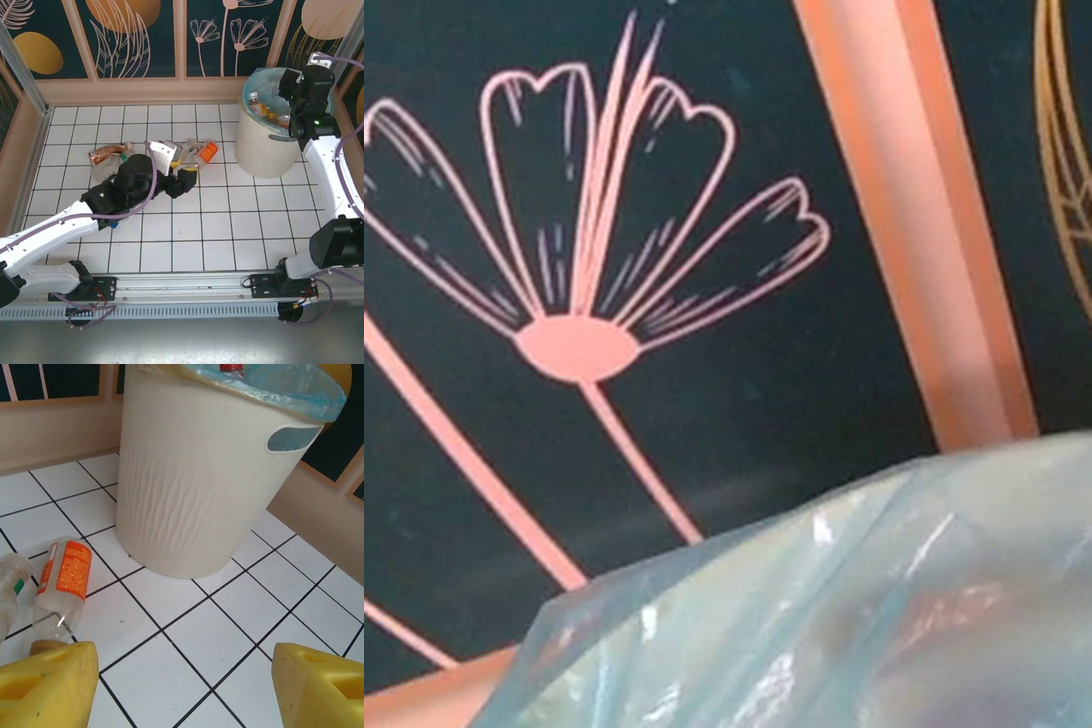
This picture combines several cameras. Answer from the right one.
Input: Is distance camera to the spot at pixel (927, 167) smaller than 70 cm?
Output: yes
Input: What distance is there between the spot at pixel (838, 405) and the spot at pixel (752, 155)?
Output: 115 mm or so.
